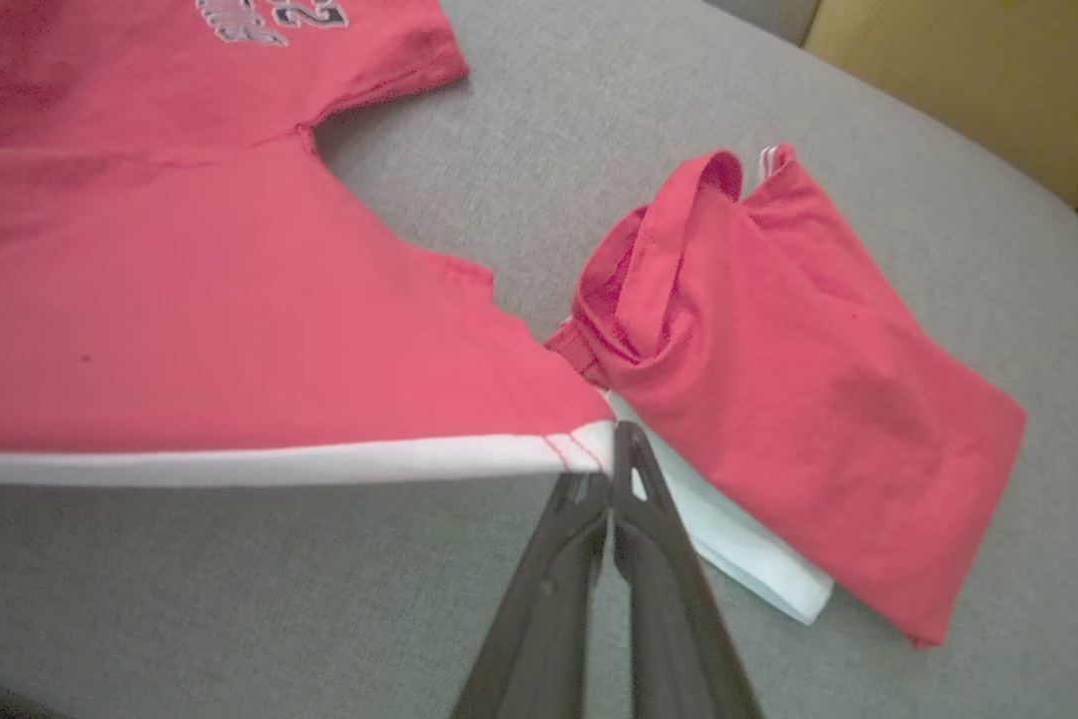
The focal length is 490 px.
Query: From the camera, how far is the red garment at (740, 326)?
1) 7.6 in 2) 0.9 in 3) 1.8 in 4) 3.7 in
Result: 1) 7.6 in
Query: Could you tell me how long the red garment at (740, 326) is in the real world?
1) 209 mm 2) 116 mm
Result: 1) 209 mm
